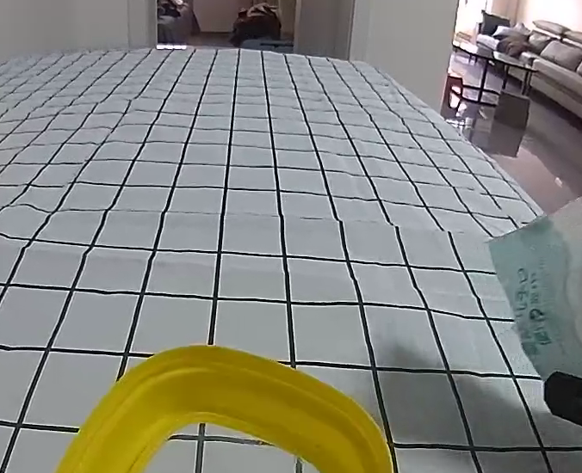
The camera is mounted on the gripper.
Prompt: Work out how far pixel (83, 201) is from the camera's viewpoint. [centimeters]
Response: Pixel (83, 201) sits 35.7 cm from the camera.

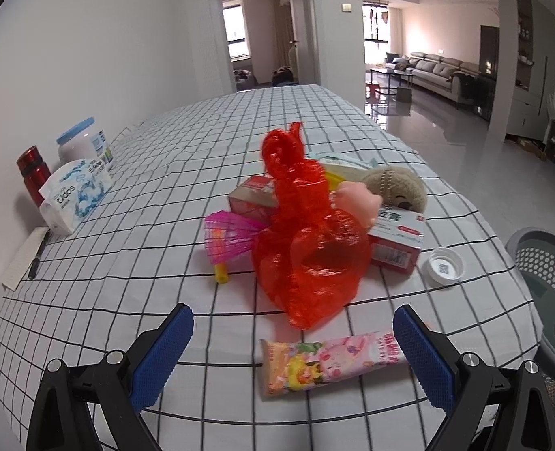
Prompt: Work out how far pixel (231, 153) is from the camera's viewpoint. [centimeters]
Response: Pixel (231, 153) sits 45.5 cm from the camera.

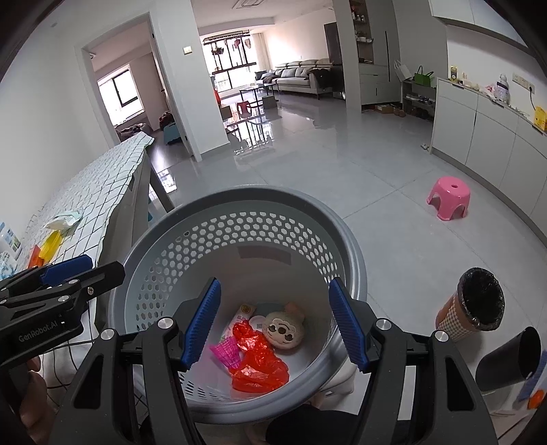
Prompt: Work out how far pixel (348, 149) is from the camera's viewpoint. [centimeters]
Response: Pixel (348, 149) sits 181.4 cm from the camera.

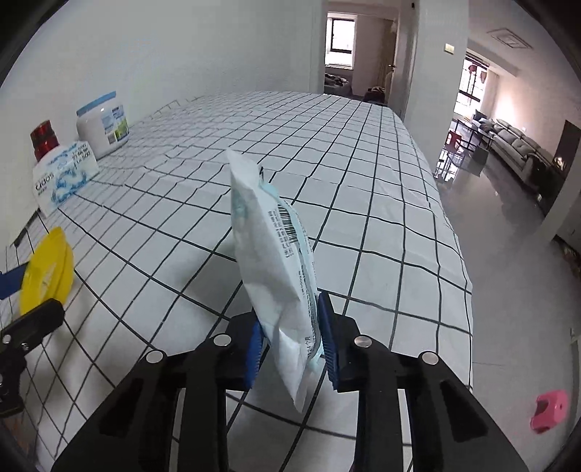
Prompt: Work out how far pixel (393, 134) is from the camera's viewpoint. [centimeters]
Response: Pixel (393, 134) sits 40.6 cm from the camera.

